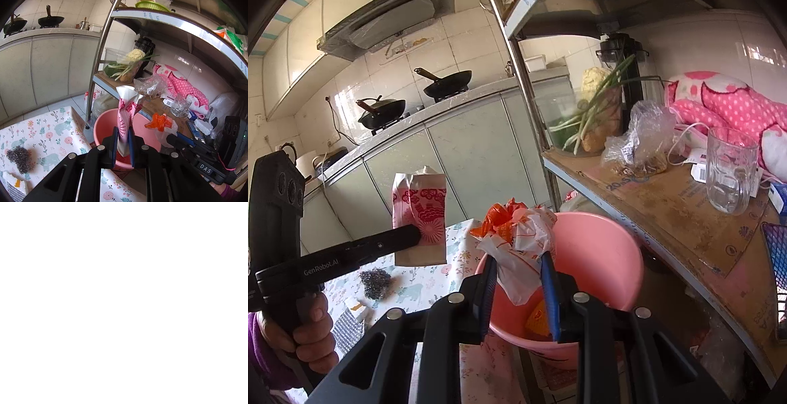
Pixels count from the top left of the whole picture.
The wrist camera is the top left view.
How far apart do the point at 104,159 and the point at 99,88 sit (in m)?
0.950

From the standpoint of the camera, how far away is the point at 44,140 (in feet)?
0.571

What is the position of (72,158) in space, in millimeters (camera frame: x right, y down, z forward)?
(-41, 42, 61)

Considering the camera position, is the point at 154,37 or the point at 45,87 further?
the point at 45,87

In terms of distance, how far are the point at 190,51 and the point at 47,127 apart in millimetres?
787

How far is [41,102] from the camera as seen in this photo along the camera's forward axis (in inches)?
28.22

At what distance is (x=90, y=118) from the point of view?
2.299 feet

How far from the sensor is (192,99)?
18.32 inches

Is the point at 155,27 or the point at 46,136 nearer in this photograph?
the point at 46,136

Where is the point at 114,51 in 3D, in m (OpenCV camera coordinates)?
(-0.041, -0.258, 0.407)

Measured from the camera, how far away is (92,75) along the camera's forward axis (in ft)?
1.711

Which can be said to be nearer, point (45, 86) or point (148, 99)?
point (148, 99)

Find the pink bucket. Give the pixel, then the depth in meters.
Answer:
(99, 124), 0.288 meters

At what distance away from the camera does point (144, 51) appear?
0.516 metres

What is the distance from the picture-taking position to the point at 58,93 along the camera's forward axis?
2.758 ft

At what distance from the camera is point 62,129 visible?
0.221 m

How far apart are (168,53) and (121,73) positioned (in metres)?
0.419

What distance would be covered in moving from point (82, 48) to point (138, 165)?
1000 millimetres
